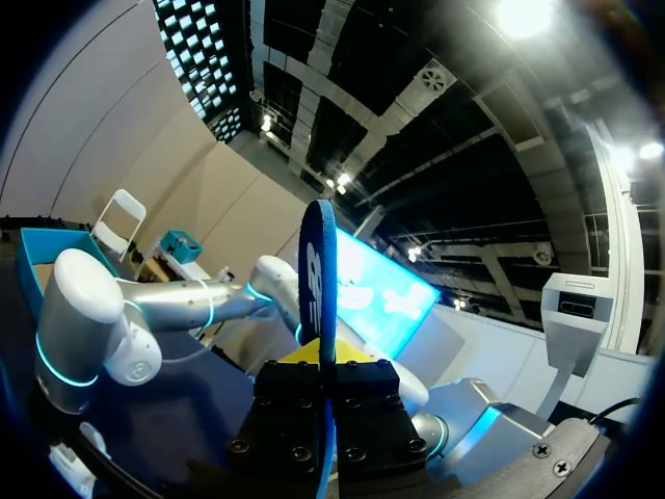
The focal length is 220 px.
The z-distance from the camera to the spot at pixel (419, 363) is two hundred fifteen centimetres.
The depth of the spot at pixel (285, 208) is two hundred eighteen centimetres.
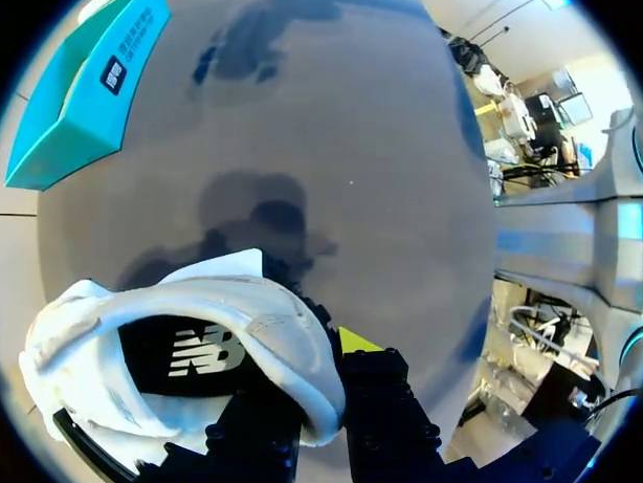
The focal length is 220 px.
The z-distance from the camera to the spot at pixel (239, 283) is nine centimetres.
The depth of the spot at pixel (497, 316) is one hundred thirty-eight centimetres.
